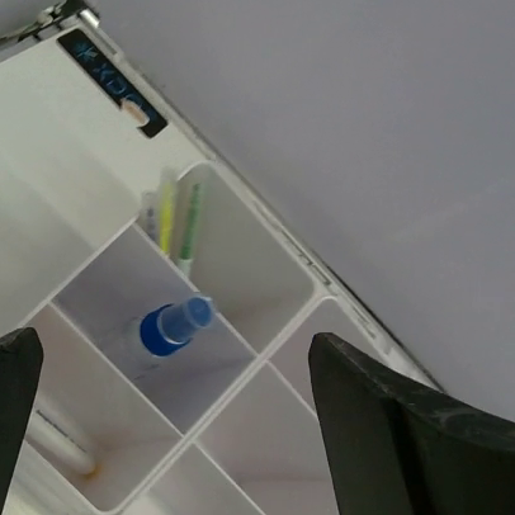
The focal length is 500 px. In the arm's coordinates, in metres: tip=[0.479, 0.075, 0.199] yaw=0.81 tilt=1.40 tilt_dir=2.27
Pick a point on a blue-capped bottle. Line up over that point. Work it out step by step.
Blue-capped bottle: at (173, 326)
Where the gripper would land: (0, 436)
Offset right in the picture ~ 0.038 m
Offset up in the picture ~ 0.036 m
Picture right, in the arm's axes = (cos(yaw), sin(yaw)) = (cos(0.81), sin(0.81)) = (0.689, 0.724)
Picture up, in the arm's axes = (-sin(yaw), cos(yaw)) = (-0.724, 0.689)
Move = offset right * picture right + offset up * picture up = 0.038 * (0.689, 0.724) + 0.036 * (-0.724, 0.689) = (0.000, 0.052) m
Target = tip + move = (0.479, 0.075) + (0.000, 0.052) = (0.479, 0.127) m
Length of the move = sqrt(0.000**2 + 0.052**2) = 0.052 m
Lined up before moving (within 0.02 m)? 0.052 >= 0.02, so no
